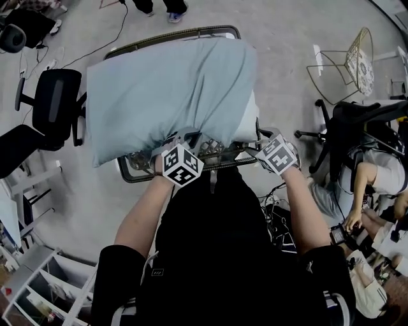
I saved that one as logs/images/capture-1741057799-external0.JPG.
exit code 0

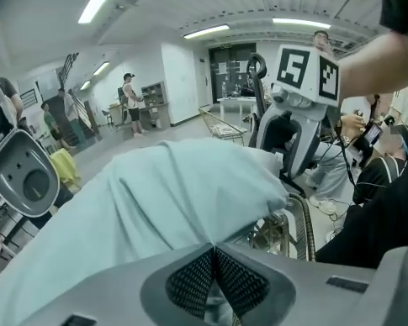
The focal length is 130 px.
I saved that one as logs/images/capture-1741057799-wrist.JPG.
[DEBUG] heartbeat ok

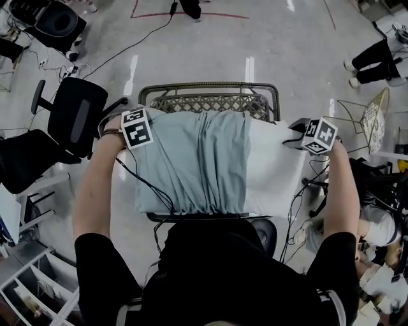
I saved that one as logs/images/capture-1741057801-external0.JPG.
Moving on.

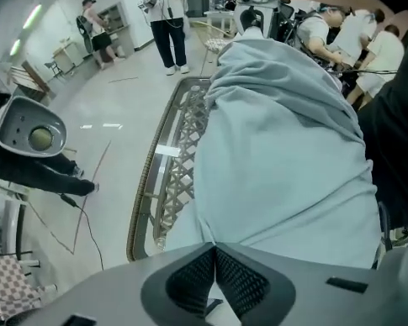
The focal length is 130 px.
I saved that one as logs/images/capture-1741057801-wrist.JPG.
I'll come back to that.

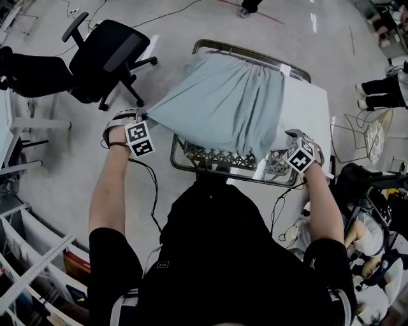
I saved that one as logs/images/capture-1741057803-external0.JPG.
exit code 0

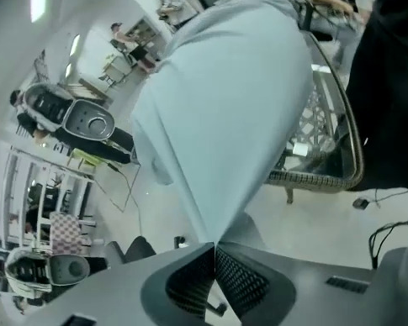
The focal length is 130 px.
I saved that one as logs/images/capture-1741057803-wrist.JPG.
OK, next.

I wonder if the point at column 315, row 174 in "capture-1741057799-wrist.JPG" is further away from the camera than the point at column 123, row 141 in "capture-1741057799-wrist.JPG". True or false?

false

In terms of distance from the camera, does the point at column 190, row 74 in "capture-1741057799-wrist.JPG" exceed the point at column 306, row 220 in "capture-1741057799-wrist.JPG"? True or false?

true

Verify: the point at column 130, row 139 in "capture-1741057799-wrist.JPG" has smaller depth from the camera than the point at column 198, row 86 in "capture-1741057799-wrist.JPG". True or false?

true

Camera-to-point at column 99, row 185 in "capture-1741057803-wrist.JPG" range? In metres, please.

About 2.07 m from the camera.

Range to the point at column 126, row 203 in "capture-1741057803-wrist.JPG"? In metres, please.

1.45 m, roughly.

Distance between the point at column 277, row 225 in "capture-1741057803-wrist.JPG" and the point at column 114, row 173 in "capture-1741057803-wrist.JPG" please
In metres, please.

approx 2.28 m

